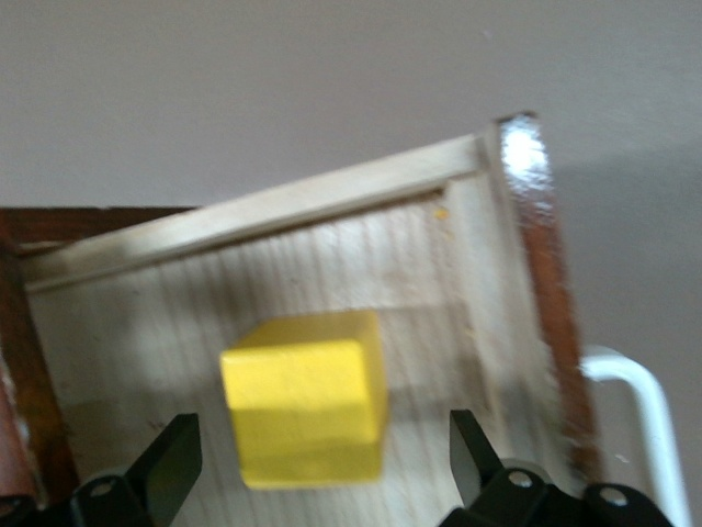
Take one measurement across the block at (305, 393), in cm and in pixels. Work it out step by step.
Actual span ≈ 6.0 cm
Opposite edges: (296, 317), (317, 487)
Span in pixels = √((317 − 296)² + (487 − 317)²) = 171 px
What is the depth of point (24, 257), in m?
0.151
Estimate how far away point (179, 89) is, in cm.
32.9
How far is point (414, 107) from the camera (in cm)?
29.3
